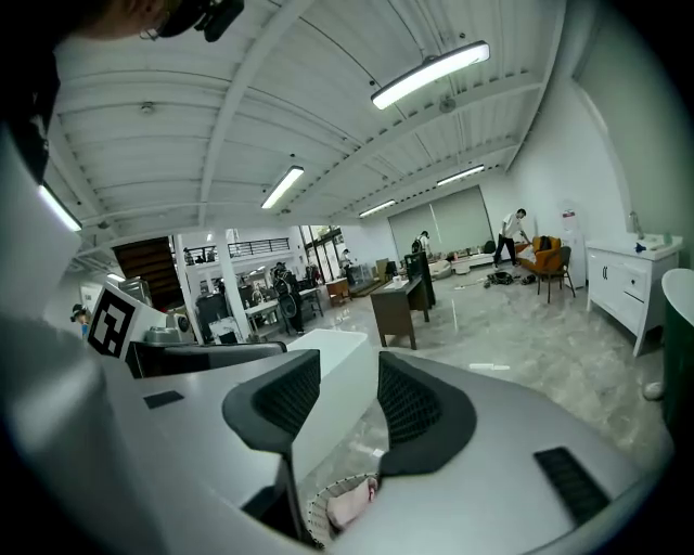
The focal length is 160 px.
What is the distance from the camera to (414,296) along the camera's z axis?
2455mm

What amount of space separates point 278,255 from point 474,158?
5.79m

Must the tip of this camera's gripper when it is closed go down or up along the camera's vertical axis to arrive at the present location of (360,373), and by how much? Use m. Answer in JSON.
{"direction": "down", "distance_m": 0.737}

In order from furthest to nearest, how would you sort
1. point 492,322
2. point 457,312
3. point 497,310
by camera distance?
point 457,312 > point 497,310 > point 492,322

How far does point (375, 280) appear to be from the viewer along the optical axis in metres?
5.61

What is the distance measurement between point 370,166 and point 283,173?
5.466ft

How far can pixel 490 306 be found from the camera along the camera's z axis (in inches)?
80.94

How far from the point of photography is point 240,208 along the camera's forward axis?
309.1 centimetres

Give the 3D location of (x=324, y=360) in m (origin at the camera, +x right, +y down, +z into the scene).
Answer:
(-0.173, 0.660, 1.115)

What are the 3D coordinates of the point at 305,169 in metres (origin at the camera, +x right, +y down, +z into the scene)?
(-0.743, -1.752, 2.533)

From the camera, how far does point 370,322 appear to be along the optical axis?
3.09 m

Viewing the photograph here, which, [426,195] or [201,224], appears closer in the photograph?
[201,224]

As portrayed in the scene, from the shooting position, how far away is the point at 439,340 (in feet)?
5.77

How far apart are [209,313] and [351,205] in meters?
4.67

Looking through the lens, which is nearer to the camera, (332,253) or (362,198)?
(362,198)

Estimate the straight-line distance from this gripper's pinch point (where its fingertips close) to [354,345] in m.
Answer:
1.23

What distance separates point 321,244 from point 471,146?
4787mm

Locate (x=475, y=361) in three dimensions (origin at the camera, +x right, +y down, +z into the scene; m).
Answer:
(1.198, 0.855, 1.203)

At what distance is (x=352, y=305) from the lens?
4.74 m

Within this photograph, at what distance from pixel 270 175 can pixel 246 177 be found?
39.5cm

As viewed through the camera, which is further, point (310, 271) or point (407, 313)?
point (310, 271)

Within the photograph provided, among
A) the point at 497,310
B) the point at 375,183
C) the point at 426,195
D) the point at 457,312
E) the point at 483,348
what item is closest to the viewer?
the point at 483,348

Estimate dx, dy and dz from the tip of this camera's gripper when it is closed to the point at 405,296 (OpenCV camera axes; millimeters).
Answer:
(629, 228, 1628)

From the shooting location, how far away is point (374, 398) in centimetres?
120.5

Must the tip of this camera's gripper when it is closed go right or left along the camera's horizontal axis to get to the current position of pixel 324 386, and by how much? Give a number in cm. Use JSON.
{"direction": "left", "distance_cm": 13.7}

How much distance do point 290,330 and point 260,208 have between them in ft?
9.56

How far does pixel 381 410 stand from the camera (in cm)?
105.9
